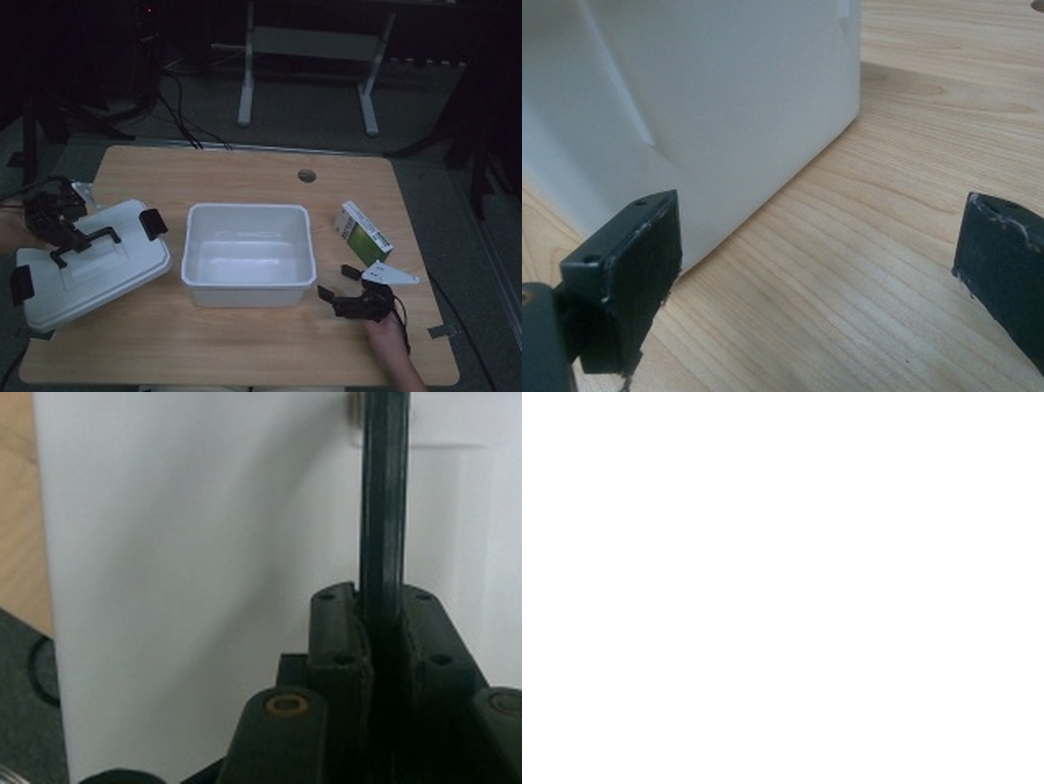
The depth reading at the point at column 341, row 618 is 9.4 centimeters.
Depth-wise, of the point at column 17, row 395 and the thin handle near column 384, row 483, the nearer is the thin handle near column 384, row 483.
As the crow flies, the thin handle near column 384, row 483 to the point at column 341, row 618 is 2.6 centimeters.
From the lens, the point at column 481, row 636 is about 22.6 centimeters away.
